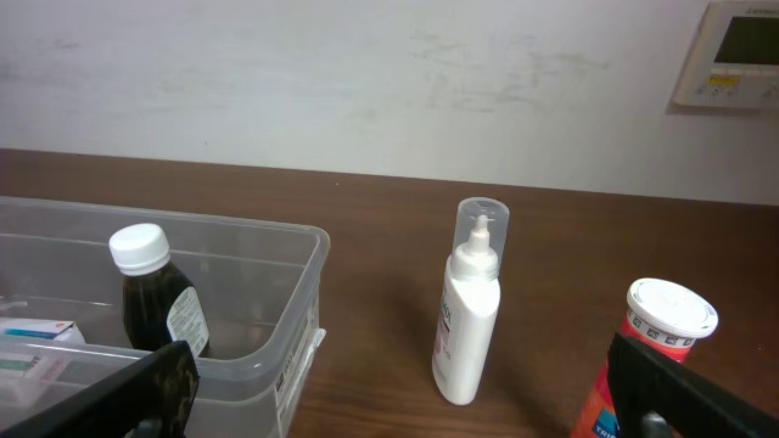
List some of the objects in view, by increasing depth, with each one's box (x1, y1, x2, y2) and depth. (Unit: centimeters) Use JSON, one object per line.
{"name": "red canister white lid", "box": [627, 279, 718, 338], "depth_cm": 17.1}
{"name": "dark bottle white cap", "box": [108, 224, 170, 276], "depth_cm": 23.2}
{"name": "white spray bottle", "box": [432, 215, 500, 405], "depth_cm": 23.6}
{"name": "clear plastic bin", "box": [0, 197, 330, 438], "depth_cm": 31.4}
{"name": "white wall thermostat", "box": [673, 1, 779, 109], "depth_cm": 51.1}

